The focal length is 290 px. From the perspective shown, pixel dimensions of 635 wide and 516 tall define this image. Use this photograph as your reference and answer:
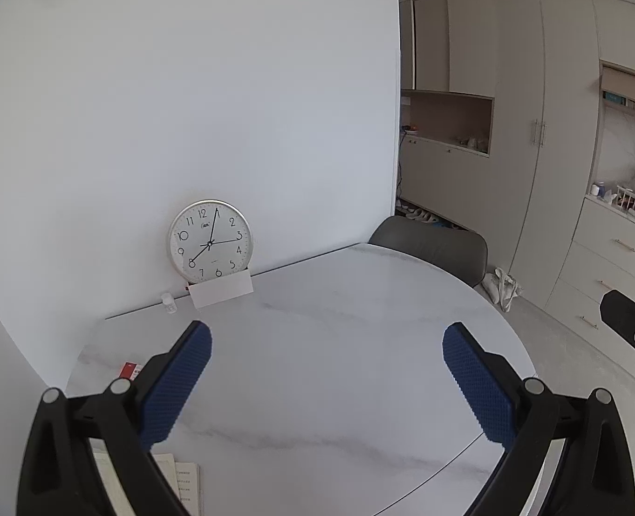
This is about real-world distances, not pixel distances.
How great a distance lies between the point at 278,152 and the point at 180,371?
31.45 inches

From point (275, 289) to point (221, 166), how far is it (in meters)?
0.408

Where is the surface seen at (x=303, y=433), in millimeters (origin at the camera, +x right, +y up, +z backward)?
(-29, -346, -493)

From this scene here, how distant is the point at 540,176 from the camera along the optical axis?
1406mm

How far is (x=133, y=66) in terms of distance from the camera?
0.488 m

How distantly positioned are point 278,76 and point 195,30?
278 millimetres

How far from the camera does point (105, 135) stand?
53.6 centimetres

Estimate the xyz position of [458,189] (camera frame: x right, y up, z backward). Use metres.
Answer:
(1.141, 0.546, -2.083)

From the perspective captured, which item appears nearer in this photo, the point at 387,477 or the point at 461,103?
the point at 387,477

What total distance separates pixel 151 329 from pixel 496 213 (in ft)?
7.198

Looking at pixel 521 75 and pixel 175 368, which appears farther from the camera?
pixel 521 75

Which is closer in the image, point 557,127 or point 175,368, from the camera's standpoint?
point 175,368

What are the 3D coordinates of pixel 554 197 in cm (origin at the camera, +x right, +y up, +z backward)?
(152.3, 37.6, -135.4)

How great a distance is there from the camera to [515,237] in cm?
172.5

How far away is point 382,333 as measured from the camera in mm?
720

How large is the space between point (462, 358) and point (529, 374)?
698 millimetres

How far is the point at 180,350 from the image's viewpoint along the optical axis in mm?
90

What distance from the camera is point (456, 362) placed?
3.86 inches

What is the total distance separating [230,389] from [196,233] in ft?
1.403

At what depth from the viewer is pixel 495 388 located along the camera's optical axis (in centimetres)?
7.0

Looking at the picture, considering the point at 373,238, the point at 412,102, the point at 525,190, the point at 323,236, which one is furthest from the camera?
the point at 412,102

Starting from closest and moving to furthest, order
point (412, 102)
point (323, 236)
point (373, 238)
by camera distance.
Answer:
1. point (323, 236)
2. point (373, 238)
3. point (412, 102)

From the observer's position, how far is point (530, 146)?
139.4 centimetres
